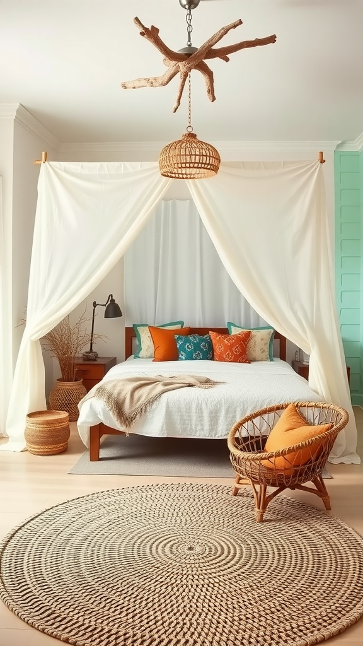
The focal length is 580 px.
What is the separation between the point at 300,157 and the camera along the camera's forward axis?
236 inches

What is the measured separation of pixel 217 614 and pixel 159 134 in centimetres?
460

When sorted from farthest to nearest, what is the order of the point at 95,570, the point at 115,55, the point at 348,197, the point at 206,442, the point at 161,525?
1. the point at 348,197
2. the point at 206,442
3. the point at 115,55
4. the point at 161,525
5. the point at 95,570

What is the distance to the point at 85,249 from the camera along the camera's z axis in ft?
14.0

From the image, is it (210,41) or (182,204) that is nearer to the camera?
(210,41)

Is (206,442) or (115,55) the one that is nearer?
(115,55)

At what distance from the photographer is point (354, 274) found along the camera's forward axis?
20.1ft

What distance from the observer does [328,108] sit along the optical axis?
4.83m

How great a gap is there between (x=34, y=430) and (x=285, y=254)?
2246mm

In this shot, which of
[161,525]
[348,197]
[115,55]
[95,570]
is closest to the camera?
[95,570]

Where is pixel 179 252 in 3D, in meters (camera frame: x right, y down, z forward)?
(-0.02, -0.75, 6.06)

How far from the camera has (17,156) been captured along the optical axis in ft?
16.4

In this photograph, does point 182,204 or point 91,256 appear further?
point 182,204

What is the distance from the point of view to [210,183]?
414 centimetres

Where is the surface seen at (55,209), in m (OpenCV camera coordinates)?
(-0.93, -0.84, 4.25)

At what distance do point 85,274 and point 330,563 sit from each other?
259 cm

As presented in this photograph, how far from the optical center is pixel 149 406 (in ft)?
13.1

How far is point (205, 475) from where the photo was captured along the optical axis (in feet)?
12.8

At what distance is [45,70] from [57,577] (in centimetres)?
330

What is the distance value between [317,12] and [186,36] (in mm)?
801

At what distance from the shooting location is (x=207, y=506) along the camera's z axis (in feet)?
11.0

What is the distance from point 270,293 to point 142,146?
271cm

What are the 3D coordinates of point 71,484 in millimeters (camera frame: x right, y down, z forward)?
(-706, 1038, 3697)
